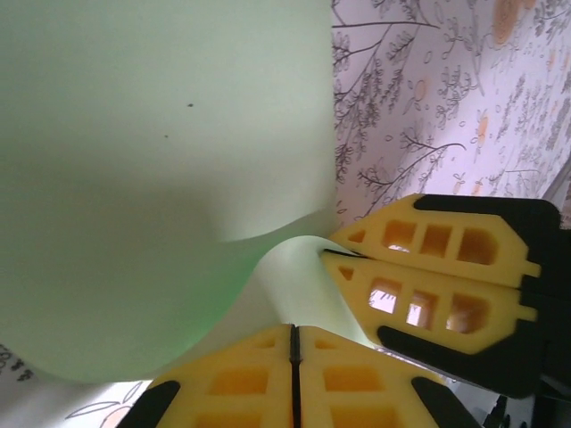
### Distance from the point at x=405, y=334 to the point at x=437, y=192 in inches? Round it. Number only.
5

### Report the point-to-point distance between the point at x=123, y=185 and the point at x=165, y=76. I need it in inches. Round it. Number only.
1

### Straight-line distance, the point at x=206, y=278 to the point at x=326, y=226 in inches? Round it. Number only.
2

